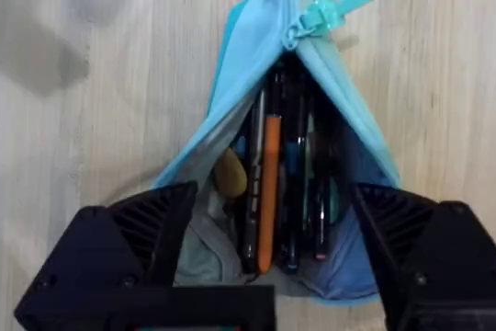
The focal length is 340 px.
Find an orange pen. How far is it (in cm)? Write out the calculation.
Location: (268, 188)
Opposite edges: (263, 272), (273, 116)
Apparent size = √((273 − 263)² + (272 − 116)²) = 156 px
Physical size ≈ 11.1 cm
Distance = focal length × physical size ÷ apparent size = 340 × 11.1 ÷ 156 = 24.2 cm
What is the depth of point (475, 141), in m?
0.292
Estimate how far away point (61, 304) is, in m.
0.121
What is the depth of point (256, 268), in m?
0.242
